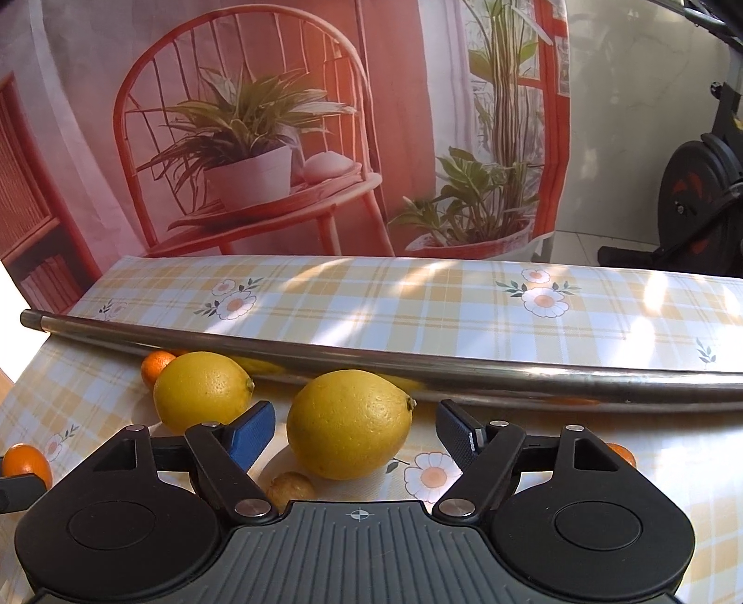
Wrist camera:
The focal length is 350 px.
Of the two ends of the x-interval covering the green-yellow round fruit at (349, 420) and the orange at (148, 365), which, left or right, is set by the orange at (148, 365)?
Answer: left
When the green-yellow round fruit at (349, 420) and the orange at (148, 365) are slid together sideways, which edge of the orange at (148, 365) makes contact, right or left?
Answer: right
